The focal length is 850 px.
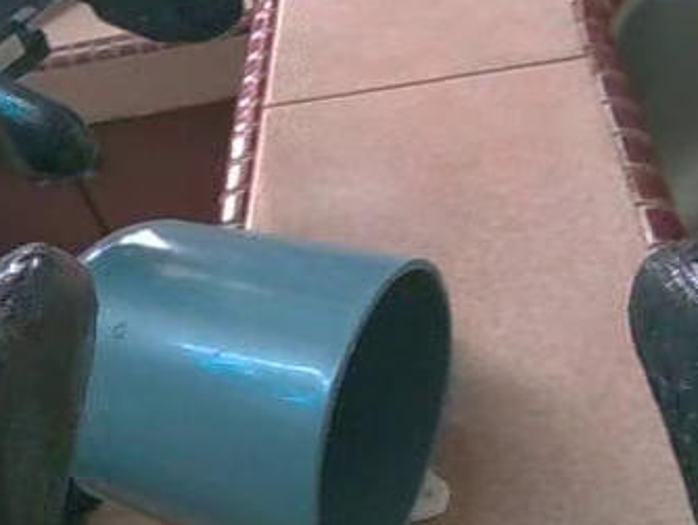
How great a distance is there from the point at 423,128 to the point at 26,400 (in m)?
0.28

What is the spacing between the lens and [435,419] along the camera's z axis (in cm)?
23.9

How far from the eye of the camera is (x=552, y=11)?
1.218 feet

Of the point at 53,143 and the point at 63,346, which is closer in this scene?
the point at 63,346

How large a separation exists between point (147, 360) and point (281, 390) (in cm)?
3.5

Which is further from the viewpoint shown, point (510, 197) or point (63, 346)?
point (510, 197)

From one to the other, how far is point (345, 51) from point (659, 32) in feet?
0.50

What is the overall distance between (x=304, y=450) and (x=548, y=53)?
0.24 m

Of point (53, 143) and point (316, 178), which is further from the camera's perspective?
point (316, 178)

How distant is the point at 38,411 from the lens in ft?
0.25

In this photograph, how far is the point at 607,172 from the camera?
0.984ft

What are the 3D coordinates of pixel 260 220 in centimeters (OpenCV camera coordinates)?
(-3.4, -1.6, 31.9)

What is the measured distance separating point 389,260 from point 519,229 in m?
0.10

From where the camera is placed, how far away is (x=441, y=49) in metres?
0.37

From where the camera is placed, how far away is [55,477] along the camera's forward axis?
82mm

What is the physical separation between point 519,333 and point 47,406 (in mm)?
197

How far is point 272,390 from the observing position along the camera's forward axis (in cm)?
17.8

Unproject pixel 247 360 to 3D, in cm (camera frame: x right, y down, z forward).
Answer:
(-2.2, 2.1, 18.2)

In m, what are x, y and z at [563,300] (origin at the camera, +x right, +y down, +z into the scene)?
(0.066, 0.011, 0.265)

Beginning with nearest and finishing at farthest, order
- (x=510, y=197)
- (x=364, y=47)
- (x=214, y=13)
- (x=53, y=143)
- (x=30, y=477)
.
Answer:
(x=30, y=477), (x=53, y=143), (x=214, y=13), (x=510, y=197), (x=364, y=47)

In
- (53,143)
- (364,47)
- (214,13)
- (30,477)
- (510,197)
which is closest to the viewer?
(30,477)

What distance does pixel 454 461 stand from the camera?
0.23 m

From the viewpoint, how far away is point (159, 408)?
0.19 metres
